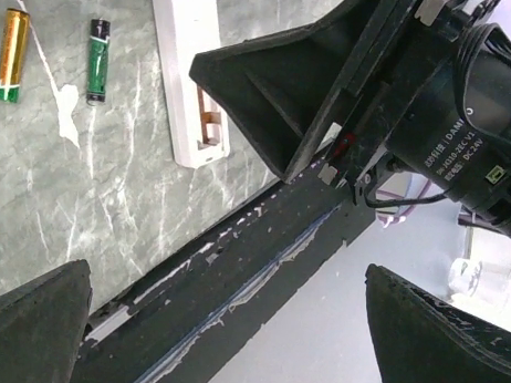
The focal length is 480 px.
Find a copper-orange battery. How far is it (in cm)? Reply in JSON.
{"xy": [17, 18], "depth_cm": 22.0}
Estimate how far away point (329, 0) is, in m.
0.41
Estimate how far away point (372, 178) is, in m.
0.52
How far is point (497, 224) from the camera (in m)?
0.19
